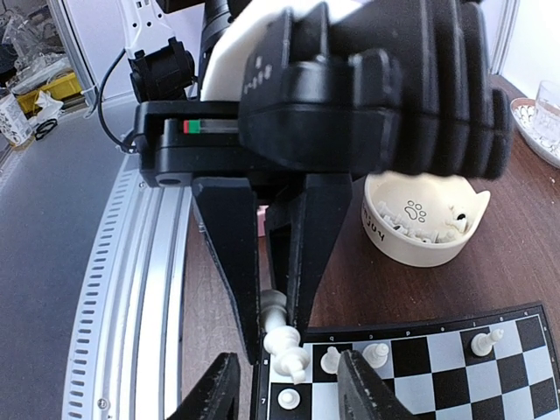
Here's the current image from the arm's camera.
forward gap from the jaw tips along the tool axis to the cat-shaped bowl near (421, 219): 202 millimetres
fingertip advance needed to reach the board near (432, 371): 59 millimetres
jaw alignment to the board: 114 millimetres right, then 106 millimetres down
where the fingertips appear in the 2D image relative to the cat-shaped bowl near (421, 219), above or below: below
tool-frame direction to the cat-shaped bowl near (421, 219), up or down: down
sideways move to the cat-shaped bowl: 143 millimetres right
